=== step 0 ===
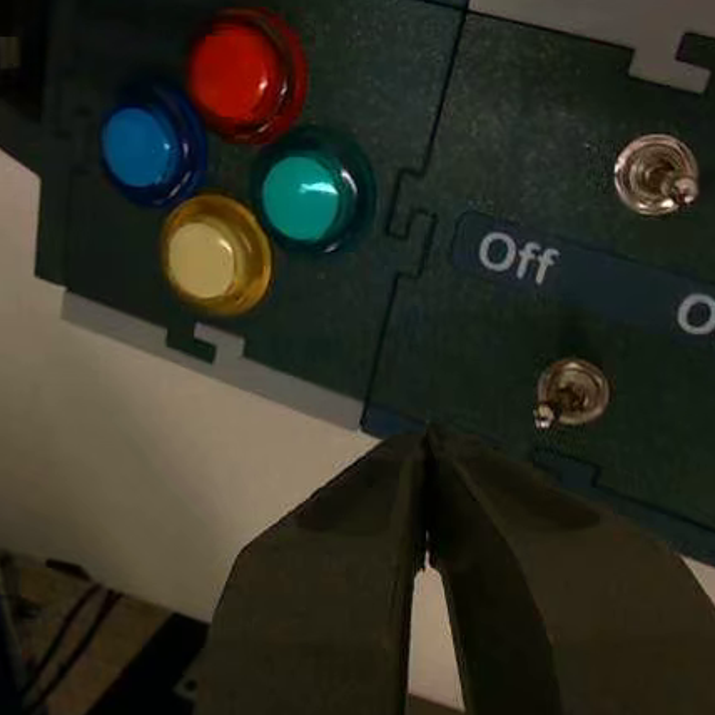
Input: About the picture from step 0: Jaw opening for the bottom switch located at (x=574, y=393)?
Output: 0.7 in
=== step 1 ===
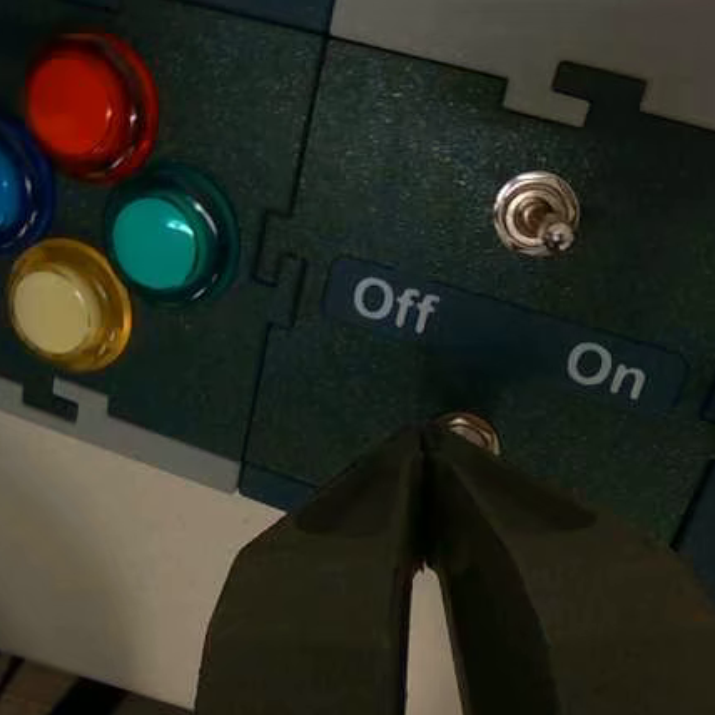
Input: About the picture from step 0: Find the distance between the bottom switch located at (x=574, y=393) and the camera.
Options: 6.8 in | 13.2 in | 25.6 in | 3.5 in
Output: 6.8 in
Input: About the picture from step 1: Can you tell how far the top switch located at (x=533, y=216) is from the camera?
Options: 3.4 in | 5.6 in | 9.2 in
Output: 5.6 in
